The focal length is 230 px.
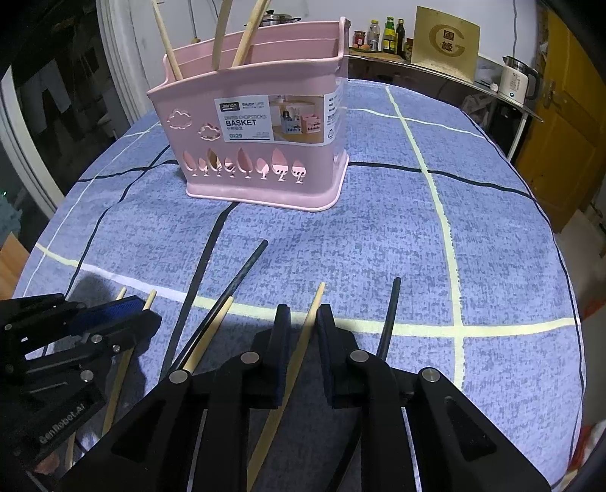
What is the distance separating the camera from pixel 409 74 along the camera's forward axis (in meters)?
0.915

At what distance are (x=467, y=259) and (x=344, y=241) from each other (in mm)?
93

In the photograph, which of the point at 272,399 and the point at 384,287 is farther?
the point at 384,287

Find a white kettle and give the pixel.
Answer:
[517, 79]

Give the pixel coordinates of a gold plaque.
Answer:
[445,39]

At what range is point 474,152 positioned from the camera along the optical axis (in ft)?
0.736

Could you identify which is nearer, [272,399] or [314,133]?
[272,399]

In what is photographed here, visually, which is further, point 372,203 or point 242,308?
point 372,203

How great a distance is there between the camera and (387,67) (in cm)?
91.9

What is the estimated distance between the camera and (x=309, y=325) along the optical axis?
12.3 centimetres

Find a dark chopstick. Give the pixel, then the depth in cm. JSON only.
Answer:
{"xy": [227, 295], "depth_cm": 13.6}

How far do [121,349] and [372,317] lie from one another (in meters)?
0.145

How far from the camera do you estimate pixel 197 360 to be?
0.114 metres

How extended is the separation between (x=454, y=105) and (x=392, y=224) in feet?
4.628

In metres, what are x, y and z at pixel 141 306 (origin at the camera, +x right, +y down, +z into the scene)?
(-0.110, 0.036, 0.130)

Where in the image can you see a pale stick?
[291,374]

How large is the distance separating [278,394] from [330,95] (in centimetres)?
14.5

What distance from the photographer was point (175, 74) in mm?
133

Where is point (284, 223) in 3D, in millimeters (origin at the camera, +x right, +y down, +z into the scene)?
(-12, -22, 167)

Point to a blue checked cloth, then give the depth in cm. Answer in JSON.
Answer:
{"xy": [378, 235], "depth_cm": 15.3}

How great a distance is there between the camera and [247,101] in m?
0.116

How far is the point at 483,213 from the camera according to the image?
0.523 feet
